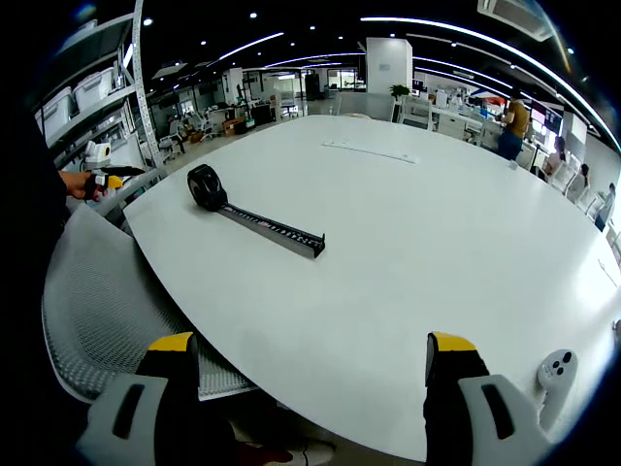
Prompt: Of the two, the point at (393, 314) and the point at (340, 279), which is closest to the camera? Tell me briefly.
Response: The closer one is the point at (393, 314).

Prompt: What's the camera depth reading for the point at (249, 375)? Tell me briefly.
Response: 16.0 centimeters.

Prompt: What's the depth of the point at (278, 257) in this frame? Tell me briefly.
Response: About 27.2 centimeters from the camera.

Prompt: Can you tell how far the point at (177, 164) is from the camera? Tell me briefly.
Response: 294.5 centimeters or so.

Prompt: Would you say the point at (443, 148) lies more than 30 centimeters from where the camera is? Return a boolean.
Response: true

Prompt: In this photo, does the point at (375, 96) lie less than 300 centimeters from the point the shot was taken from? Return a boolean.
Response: true

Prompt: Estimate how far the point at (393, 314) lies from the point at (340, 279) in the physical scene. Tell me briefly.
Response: Roughly 7.6 centimeters.

